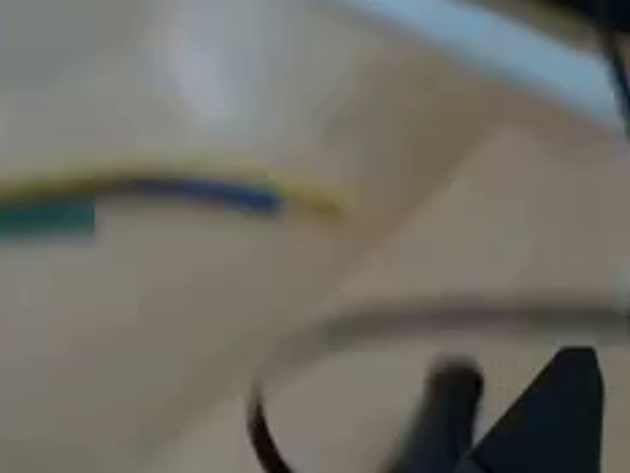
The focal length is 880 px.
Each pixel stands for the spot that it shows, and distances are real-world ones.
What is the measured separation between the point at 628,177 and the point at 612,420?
10.82 inches

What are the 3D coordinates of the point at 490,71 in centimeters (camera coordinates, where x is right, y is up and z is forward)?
(7.9, 7.5, 39.2)

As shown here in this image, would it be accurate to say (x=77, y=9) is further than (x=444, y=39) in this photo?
No

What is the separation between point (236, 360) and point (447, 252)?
0.08 m

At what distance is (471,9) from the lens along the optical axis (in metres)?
0.44

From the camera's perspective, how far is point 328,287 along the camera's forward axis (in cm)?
24.5

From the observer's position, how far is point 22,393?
201 mm

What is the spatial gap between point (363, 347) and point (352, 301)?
19 mm

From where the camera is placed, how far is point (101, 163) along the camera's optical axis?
280 millimetres

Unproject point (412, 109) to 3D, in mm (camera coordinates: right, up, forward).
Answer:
(39, 50, 347)

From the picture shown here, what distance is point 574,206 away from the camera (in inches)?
12.00

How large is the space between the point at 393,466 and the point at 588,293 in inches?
3.92

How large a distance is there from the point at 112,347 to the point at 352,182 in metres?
0.11

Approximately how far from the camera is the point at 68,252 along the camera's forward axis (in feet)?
0.79

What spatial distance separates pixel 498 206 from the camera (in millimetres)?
296

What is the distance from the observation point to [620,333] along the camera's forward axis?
247 millimetres

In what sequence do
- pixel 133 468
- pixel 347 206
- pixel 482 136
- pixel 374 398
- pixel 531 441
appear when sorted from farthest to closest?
pixel 482 136, pixel 347 206, pixel 374 398, pixel 133 468, pixel 531 441

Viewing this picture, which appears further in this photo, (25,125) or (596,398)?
(25,125)

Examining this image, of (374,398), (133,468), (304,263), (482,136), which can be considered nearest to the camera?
(133,468)

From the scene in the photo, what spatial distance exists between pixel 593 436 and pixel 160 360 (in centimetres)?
15.1

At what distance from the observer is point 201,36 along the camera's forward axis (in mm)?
370

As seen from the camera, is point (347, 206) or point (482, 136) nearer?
point (347, 206)

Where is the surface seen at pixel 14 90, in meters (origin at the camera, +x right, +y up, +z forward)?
(-0.091, 0.046, 0.307)
